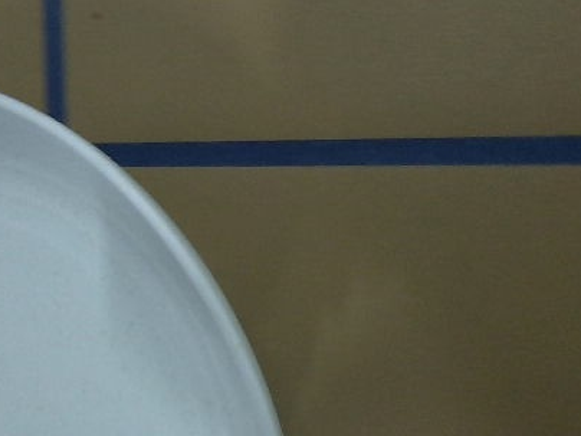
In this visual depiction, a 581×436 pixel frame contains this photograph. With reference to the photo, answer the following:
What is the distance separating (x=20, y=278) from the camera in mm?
191

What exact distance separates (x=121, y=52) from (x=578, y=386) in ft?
0.71

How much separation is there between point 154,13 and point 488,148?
0.465 feet

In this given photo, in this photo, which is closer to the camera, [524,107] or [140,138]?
[524,107]

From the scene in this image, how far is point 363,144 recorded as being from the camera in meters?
0.26

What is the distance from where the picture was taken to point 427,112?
0.815 feet

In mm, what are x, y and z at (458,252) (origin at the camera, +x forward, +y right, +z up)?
(250, 61, -13)

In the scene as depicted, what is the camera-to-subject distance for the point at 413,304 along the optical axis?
255 mm

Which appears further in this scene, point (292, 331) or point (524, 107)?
point (292, 331)

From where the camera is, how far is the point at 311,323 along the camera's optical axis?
264 mm

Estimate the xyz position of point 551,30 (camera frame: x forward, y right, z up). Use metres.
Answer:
(0.237, 0.090, 0.065)

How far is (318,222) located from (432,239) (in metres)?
0.04

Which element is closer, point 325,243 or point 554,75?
point 554,75

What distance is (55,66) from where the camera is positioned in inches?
11.04

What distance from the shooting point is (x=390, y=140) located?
252mm

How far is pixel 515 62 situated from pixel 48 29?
19.0 centimetres

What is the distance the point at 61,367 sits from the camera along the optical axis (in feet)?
0.62

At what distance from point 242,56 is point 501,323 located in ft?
0.46

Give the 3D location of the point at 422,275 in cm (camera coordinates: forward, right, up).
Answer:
(25.3, 4.9, -2.1)

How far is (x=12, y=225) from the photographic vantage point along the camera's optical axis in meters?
0.19
